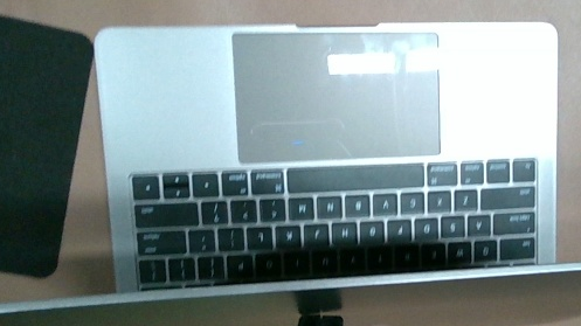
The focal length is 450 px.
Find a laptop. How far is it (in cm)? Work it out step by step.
Location: (279, 154)
Edge pixels: (105, 159), (556, 154)
Apparent size = √((556 - 105)² + (159 - 154)²) = 451 px
Physical size ≈ 30.3 cm
Depth = focal length × physical size / apparent size = 450 × 30.3 / 451 = 30.2 cm
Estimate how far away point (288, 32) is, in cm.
29.4
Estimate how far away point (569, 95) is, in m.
0.320
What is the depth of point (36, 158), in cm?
28.8
